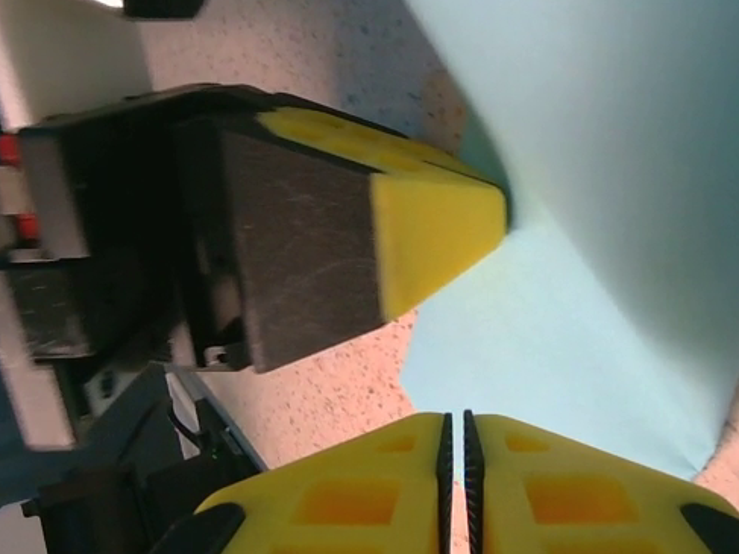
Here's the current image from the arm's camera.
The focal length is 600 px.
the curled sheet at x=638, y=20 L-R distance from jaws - Right by 33 mm.
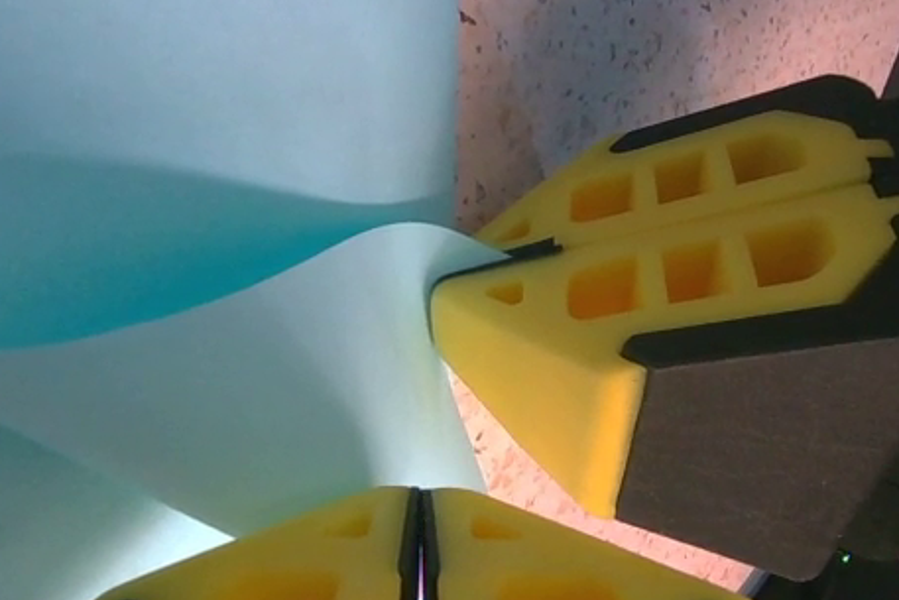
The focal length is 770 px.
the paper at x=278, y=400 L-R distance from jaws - Left by 19 mm.
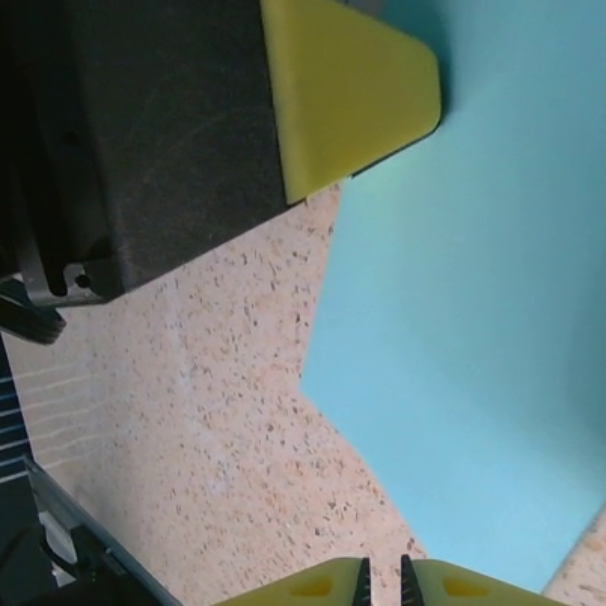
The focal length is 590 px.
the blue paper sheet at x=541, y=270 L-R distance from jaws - Right by 30 mm.
